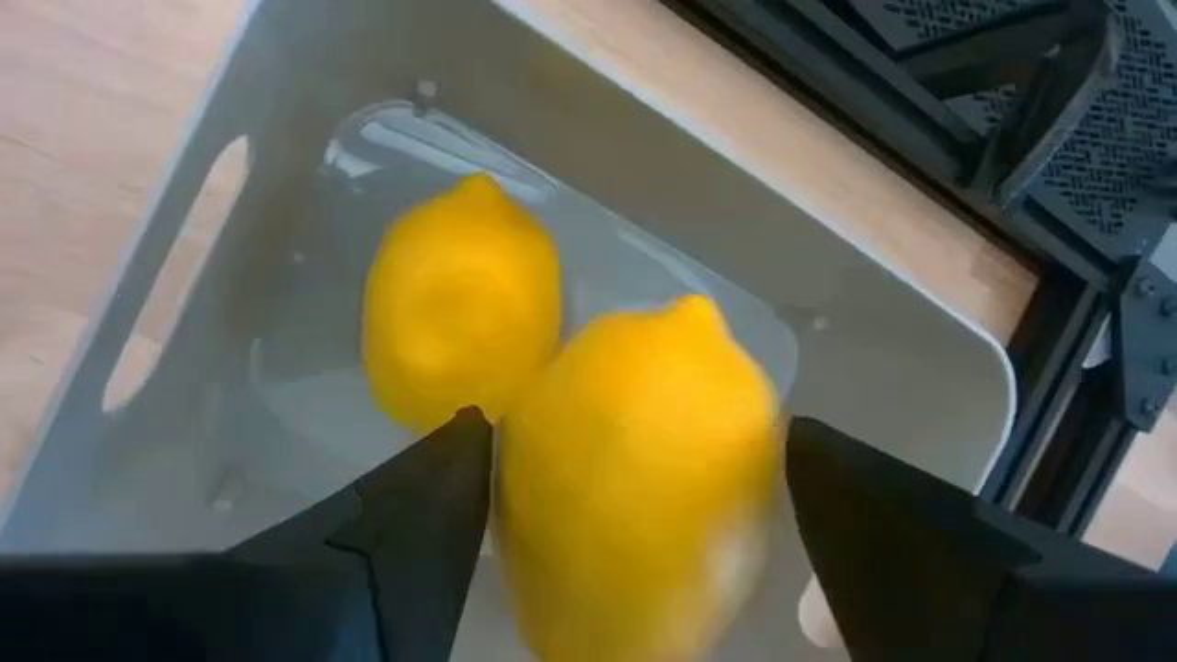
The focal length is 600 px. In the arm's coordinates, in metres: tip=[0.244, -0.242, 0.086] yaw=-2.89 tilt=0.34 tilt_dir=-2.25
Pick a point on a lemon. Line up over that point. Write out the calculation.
Lemon: at (633, 467)
Going straight down, the gripper lands at: (650, 435)
Error right in the picture ≈ -0.008 m
Error up in the picture ≈ 0.000 m
Picture right, in the arm's axes = (cos(yaw), sin(yaw)) = (cos(-2.89), sin(-2.89)) = (-0.969, -0.249)
Picture up, in the arm's axes = (-sin(yaw), cos(yaw)) = (0.249, -0.969)
Move = error right · picture right + error up · picture up = -0.008 · (-0.969, -0.249) + 0.000 · (0.249, -0.969) = (0.008, 0.002) m
Target = tip + move = (0.244, -0.242) + (0.008, 0.002) = (0.252, -0.240) m
Distance to move = √(0.008² + 0.002²) = 0.008 m
Lined up already (within 0.02 m)? 0.008 < 0.02, so yes
